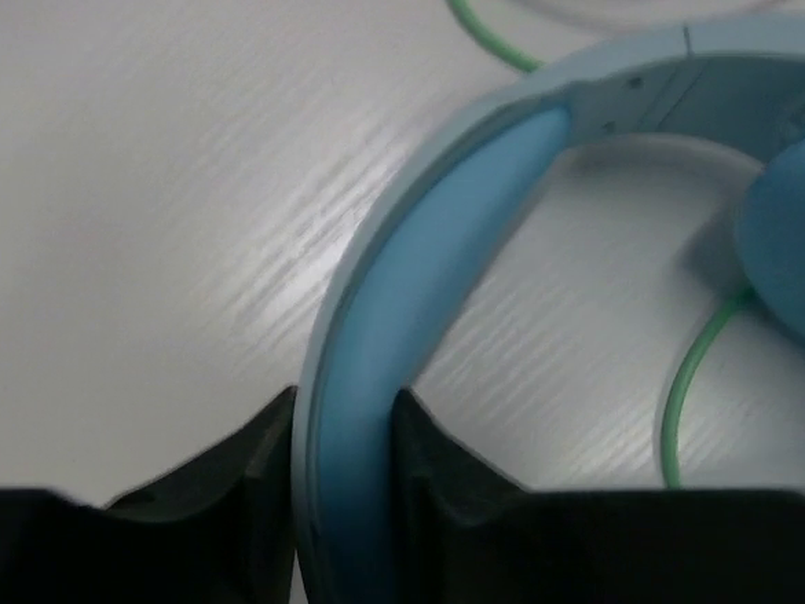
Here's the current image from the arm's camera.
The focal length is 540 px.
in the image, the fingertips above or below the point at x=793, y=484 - above
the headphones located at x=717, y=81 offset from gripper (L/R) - right by 78 mm
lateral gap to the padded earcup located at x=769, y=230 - right by 92 mm
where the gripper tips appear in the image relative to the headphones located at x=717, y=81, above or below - below
